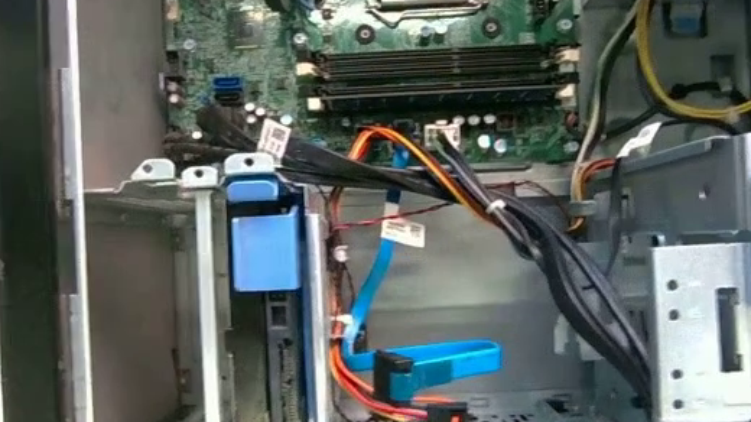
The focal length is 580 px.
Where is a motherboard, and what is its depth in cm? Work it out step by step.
Position in the image: (334, 9)
Edge pixels: (165, 23), (575, 23)
Size in pixels = 575 - 165 = 410 px
Physical size ~ 24.3 cm
Depth = focal length * physical size / size in pixels = 580 * 24.3 / 410 = 34.4 cm
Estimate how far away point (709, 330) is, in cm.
19.0
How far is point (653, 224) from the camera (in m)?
0.256
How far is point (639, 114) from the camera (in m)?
0.345
